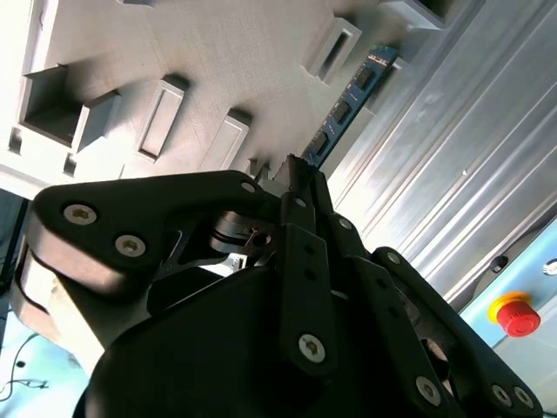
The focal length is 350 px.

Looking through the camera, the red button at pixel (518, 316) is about 0.269m away.
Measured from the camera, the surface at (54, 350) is 1.475m away.
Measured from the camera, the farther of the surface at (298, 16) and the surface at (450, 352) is the surface at (298, 16).
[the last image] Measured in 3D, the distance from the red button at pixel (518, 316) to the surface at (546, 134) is 0.142m.
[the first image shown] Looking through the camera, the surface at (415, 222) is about 0.294m away.
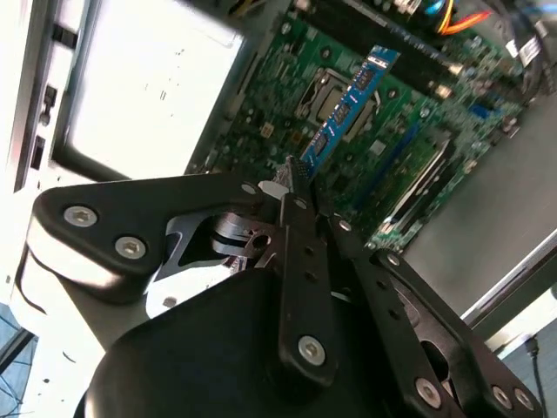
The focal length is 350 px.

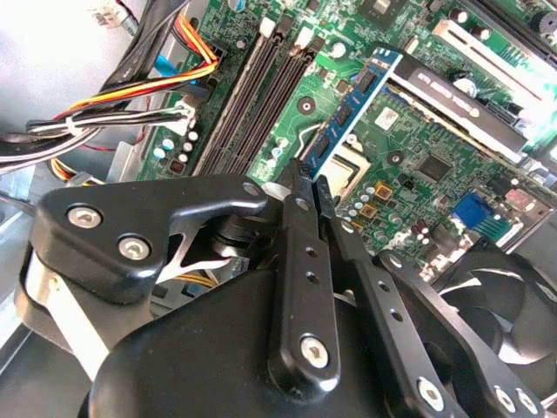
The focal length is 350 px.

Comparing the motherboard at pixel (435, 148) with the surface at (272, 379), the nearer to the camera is the surface at (272, 379).
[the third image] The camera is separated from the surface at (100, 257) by 0.067m.
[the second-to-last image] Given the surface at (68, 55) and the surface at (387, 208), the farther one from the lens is the surface at (387, 208).
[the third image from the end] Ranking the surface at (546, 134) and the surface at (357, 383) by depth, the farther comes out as the surface at (546, 134).
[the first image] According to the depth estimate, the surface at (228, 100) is 0.233m from the camera.
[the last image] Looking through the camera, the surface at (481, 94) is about 0.223m away.
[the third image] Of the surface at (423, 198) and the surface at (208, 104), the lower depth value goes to the surface at (208, 104).
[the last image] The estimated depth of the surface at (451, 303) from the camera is 0.230m.
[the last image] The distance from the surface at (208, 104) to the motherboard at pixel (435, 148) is 0.160m.
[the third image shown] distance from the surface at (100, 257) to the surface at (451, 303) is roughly 0.229m
